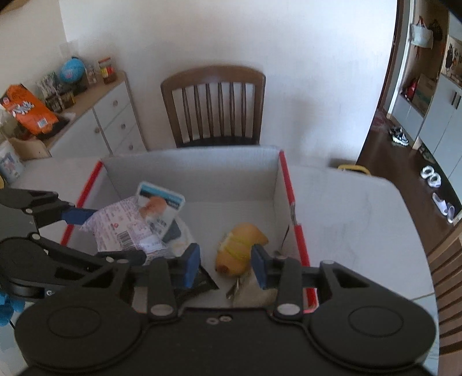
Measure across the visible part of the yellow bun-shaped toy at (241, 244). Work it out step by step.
Actual span: about 7.9 cm
Endpoints: (223, 275), (254, 225)
Span in pixels = sqrt((254 - 223)^2 + (275 - 225)^2) = 59 px
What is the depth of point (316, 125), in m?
1.011
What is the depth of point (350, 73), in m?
0.750
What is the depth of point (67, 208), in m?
0.178
